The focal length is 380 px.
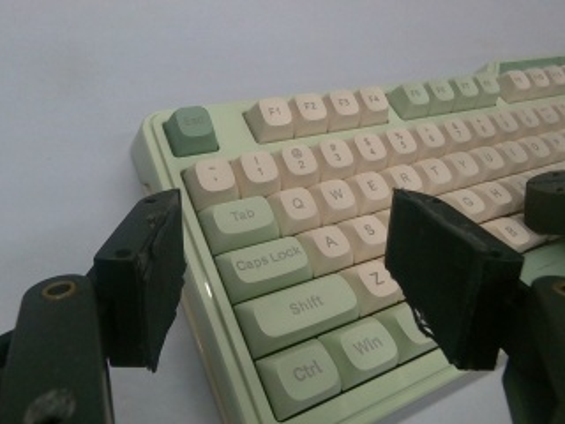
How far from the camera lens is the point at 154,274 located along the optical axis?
70mm

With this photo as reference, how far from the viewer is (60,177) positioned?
0.166 meters

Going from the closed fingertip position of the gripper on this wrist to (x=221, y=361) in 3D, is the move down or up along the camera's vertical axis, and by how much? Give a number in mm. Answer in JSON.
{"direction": "down", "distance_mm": 45}

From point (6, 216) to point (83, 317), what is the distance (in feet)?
0.406

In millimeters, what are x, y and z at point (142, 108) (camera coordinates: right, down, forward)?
(-78, -57, 206)

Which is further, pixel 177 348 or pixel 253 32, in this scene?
pixel 253 32

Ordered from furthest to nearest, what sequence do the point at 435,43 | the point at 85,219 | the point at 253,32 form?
the point at 435,43 → the point at 253,32 → the point at 85,219

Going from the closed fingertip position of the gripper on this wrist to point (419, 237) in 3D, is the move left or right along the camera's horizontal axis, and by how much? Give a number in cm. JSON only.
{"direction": "right", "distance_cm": 3.2}

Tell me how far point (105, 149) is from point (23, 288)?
7.7cm

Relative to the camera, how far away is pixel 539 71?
0.843 feet

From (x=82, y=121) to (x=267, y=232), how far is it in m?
0.122

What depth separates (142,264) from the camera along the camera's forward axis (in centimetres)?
6.6

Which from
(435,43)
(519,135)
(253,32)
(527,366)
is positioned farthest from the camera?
(435,43)

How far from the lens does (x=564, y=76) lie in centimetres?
26.4

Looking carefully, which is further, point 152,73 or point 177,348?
point 152,73

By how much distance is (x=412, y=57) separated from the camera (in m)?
0.317

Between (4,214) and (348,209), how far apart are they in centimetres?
14.3

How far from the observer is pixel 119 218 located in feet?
0.533

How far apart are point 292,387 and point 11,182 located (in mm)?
146

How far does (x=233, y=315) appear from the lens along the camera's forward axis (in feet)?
0.413

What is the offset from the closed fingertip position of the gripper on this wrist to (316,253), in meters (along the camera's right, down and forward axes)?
(0.013, 0.013, 0.029)

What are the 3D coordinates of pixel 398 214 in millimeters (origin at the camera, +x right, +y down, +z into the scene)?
(29, 1, 99)

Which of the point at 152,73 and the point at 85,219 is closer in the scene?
the point at 85,219

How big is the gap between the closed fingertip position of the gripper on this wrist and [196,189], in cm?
4.4

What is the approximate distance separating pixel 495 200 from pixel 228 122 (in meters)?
0.127

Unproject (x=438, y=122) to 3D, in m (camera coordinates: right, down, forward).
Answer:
(0.079, -0.046, 0.203)

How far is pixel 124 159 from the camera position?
0.182m
